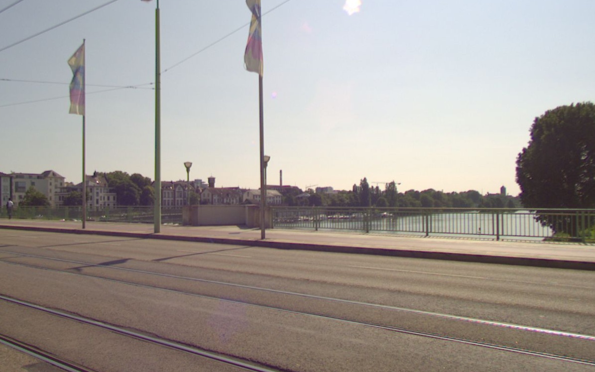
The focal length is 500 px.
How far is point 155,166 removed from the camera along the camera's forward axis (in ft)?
71.1

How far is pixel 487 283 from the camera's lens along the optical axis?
9.55 metres

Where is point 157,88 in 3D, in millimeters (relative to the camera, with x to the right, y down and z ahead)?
(-6349, -4287, 21883)

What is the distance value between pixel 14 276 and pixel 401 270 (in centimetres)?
788

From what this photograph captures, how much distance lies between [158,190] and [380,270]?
13333mm

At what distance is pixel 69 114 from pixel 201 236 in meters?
10.4

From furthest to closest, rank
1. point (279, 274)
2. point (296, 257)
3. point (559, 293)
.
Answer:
point (296, 257), point (279, 274), point (559, 293)

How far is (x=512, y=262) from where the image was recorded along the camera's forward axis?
1335 cm

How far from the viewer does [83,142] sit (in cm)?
2509

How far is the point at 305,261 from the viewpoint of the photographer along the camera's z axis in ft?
42.4

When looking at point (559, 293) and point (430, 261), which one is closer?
point (559, 293)

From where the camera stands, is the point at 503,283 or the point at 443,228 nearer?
the point at 503,283

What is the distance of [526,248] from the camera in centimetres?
1543

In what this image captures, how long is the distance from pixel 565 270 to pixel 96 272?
33.3 feet

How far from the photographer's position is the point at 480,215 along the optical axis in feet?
61.8

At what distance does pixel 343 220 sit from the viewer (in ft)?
71.6

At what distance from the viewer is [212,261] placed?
1246 centimetres

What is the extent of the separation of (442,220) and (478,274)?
8875 mm

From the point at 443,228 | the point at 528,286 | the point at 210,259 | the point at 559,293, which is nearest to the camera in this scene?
the point at 559,293

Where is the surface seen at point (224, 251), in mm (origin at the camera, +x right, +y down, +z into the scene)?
(-2302, 2021, 15518)

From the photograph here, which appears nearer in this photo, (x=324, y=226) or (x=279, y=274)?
(x=279, y=274)

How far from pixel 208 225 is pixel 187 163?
3.59 m

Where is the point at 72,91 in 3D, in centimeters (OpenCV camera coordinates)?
(-1157, -478, 2434)
